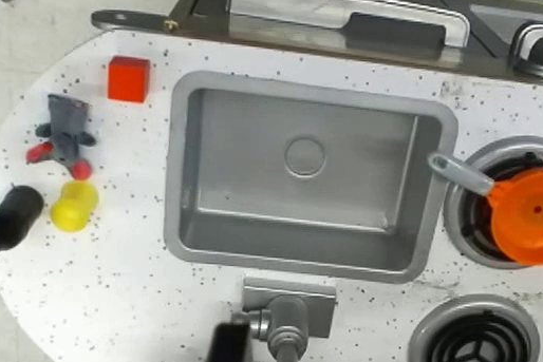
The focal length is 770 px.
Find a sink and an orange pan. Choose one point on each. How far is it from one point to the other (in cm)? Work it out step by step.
Sink: at (182, 166), depth ≈ 71.1 cm
Orange pan: at (540, 217), depth ≈ 69.7 cm
Difference across the image ≈ 32.8 cm
Depth difference = 71.1 − 69.7 = 1.4 cm
Total distance = √(difference across the image² + depth difference²) = √(32.8² + 1.4²) = 32.8 cm
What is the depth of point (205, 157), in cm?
74.9
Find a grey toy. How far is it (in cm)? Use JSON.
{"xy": [64, 133], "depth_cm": 68.4}
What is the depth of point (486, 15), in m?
0.837
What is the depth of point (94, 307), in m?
0.802
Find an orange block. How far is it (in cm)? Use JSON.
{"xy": [129, 78], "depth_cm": 64.7}
